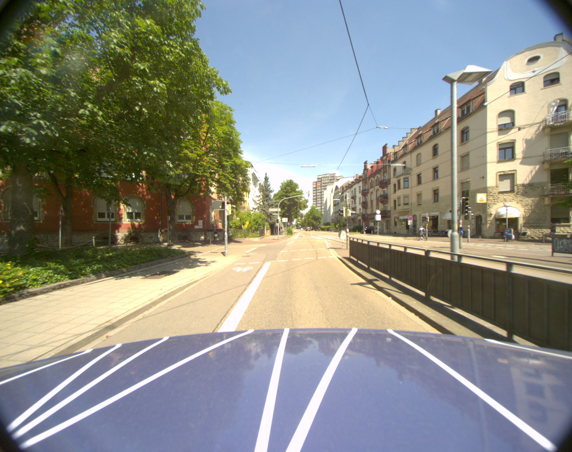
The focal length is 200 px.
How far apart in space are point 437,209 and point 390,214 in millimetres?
13832

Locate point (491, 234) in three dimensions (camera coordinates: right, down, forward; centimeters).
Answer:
(2284, 69, 2249)

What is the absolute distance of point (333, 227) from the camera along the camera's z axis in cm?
7994

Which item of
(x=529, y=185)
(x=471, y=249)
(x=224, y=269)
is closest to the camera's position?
(x=224, y=269)

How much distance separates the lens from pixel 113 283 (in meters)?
6.10

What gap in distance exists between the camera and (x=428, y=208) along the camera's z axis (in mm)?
32244

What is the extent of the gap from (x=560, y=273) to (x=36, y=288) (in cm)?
1604

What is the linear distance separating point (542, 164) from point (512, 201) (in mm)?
4159

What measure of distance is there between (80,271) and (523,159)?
35.7m

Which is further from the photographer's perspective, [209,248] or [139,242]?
[139,242]

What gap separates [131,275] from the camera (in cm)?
691

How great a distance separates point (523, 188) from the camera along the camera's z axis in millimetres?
21286

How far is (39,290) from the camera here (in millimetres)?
4507

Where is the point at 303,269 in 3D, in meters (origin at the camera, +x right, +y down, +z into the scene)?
(0.73, 1.84, 8.95)

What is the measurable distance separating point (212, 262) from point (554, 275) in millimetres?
13908

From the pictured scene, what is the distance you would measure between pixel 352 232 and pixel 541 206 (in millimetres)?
40051

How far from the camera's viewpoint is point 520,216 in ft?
70.2

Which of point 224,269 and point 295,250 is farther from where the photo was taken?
point 295,250

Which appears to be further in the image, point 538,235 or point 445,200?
point 445,200

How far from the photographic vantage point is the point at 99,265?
667cm

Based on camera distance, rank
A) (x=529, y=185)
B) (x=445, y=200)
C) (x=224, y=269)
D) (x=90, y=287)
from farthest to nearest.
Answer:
(x=445, y=200)
(x=529, y=185)
(x=224, y=269)
(x=90, y=287)

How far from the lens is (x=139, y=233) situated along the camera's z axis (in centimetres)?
1964

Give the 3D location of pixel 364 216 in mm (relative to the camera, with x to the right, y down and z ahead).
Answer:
(22726, -3487, 58667)
